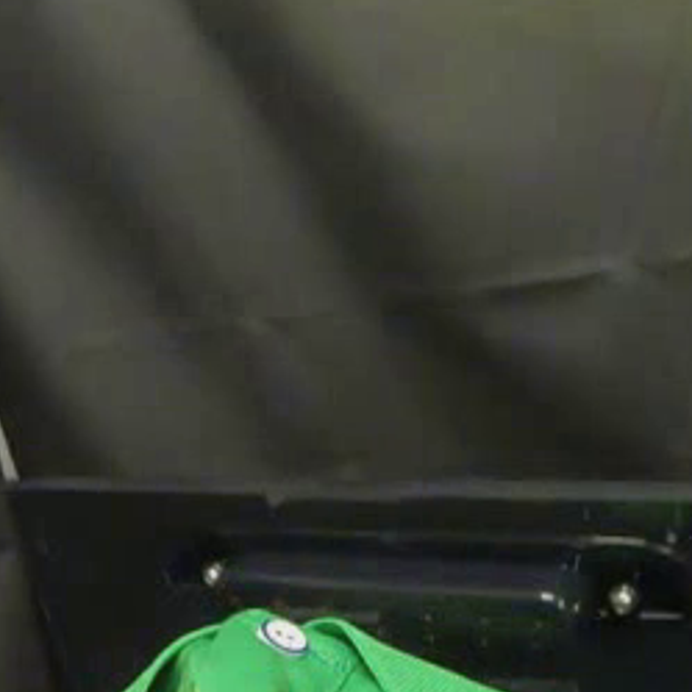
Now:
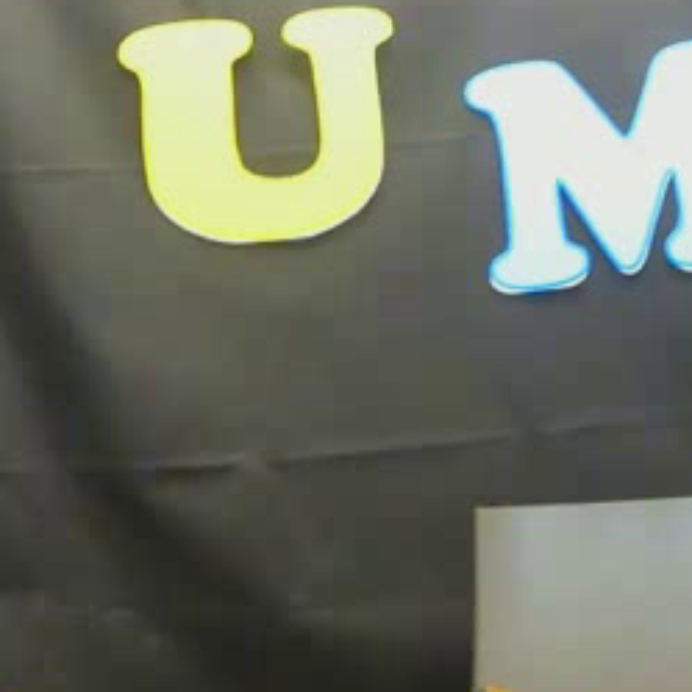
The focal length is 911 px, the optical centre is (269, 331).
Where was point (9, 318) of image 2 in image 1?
[270, 114]
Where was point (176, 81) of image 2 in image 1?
out of view
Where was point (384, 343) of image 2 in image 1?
out of view
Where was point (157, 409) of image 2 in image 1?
[490, 215]
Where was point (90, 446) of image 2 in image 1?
[406, 273]
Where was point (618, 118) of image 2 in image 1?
out of view
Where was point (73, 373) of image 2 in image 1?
[369, 178]
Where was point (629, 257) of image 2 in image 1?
out of view
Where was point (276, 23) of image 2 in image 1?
out of view
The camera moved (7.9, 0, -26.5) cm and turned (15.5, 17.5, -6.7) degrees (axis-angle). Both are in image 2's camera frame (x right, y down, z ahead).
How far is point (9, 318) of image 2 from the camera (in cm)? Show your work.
Match in image 1: (270, 114)
Lens distortion: too large to triangulate
Depth by eye ≈ 100.7 cm
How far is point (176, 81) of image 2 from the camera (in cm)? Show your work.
Match in image 1: out of view, so can't triangulate
Depth by eye ≈ 104.5 cm
